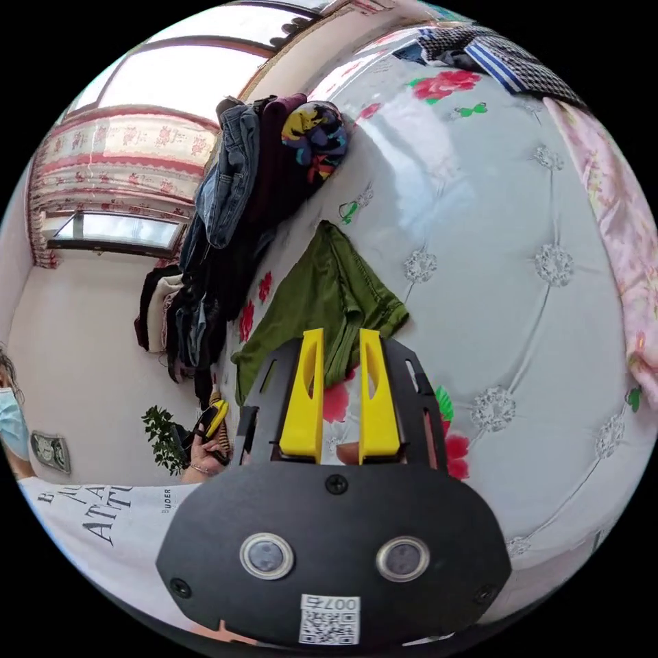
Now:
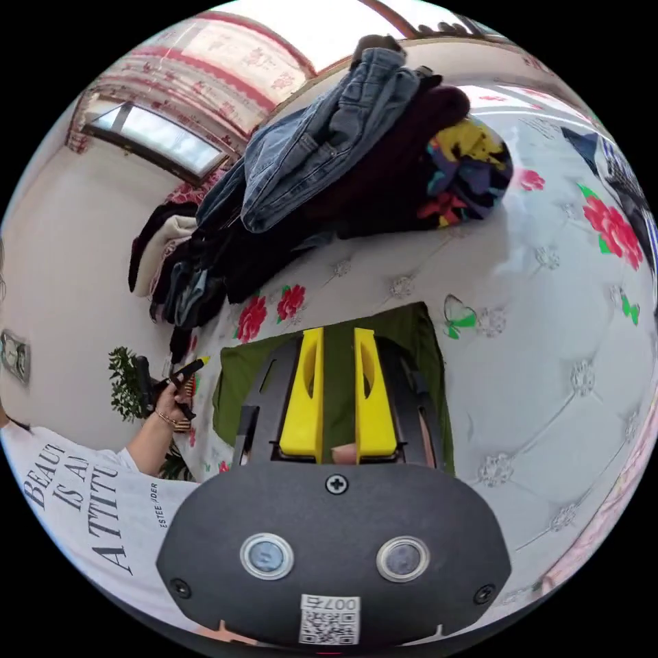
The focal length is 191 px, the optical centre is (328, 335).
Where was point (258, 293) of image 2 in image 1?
[246, 300]
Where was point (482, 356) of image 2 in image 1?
[367, 215]
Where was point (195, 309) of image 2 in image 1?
[205, 344]
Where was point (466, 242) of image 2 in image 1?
[342, 174]
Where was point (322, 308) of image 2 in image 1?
[281, 275]
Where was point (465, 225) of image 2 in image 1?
[339, 166]
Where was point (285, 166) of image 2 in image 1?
[219, 197]
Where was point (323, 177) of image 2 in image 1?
[243, 191]
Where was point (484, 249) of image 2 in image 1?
[352, 169]
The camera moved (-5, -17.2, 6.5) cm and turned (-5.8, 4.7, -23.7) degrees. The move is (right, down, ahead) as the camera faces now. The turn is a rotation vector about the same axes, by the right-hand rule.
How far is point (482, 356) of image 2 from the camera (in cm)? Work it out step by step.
In image 1: (367, 215)
Lens distortion: too large to triangulate
Depth by eye ≈ 15.0 cm
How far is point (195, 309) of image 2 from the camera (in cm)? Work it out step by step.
In image 1: (205, 344)
Lens distortion: too large to triangulate
Depth by eye ≈ 66.6 cm
